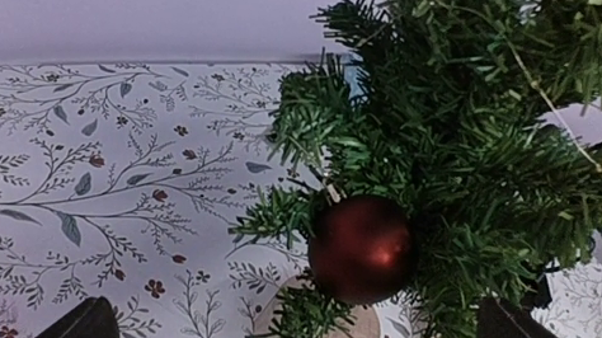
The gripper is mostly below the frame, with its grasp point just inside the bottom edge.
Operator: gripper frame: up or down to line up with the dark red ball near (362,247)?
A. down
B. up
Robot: A
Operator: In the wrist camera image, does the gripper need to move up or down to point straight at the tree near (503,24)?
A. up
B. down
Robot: A
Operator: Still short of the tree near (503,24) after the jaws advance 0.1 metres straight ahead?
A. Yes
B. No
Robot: B
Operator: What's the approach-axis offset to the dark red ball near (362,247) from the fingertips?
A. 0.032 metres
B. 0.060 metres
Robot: B
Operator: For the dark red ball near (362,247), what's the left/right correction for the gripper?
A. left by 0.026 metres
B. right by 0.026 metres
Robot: B
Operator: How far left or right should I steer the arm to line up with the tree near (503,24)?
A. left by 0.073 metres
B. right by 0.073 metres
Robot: B
